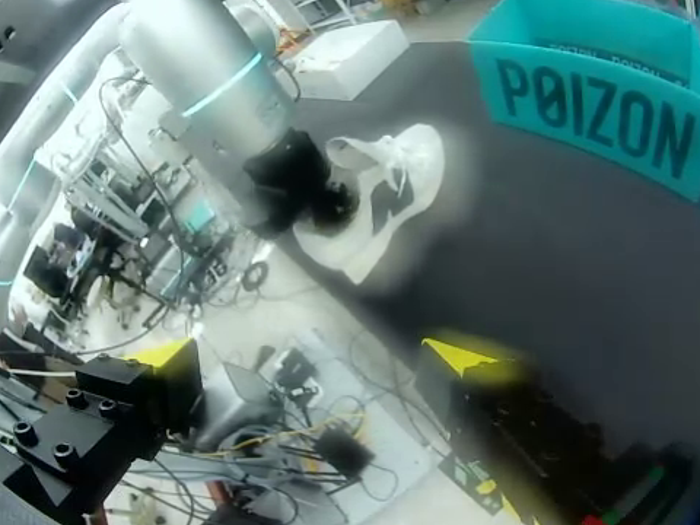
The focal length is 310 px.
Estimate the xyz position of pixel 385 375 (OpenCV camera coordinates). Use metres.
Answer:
(0.139, 0.421, 1.094)

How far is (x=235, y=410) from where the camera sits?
0.967m

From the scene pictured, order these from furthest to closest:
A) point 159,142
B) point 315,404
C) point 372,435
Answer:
point 159,142 > point 315,404 > point 372,435

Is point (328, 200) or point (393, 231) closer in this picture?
point (328, 200)

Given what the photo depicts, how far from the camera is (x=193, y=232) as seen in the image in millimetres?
2171

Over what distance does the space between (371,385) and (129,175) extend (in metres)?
4.262

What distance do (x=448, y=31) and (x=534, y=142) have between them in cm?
273.4

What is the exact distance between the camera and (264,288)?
66.55 inches

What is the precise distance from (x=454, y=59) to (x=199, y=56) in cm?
65.6

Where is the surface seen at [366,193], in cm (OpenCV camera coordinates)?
(2.2, -8.9, 39.1)

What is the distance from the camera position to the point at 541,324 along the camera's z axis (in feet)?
0.960

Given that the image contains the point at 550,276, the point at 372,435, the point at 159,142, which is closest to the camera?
the point at 550,276

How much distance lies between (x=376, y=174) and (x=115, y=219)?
88.53 inches

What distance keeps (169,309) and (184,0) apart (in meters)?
2.369

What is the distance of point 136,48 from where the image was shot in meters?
0.158

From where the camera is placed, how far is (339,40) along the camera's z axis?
773 millimetres

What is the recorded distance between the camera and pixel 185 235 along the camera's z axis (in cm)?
217.6

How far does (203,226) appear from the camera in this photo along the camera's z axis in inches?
85.20

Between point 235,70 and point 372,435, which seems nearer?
point 235,70

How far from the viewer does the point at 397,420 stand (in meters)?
0.941

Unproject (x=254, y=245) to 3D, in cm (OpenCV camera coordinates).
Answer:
(-62.0, -10.5, 193.9)

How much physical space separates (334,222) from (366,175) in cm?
7.4
